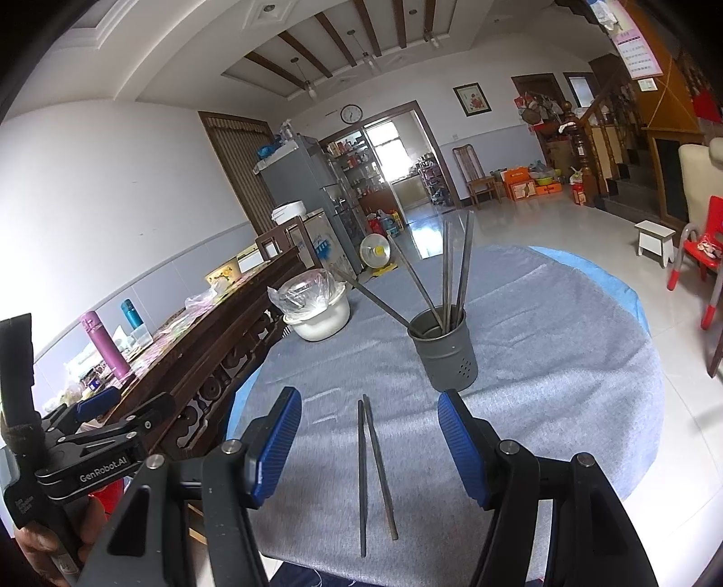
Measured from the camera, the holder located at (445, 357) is 0.338 metres away.
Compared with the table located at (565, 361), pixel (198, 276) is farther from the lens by 1.449 metres.
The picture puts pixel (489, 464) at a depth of 0.072 metres.
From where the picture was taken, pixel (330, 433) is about 0.392 metres away.
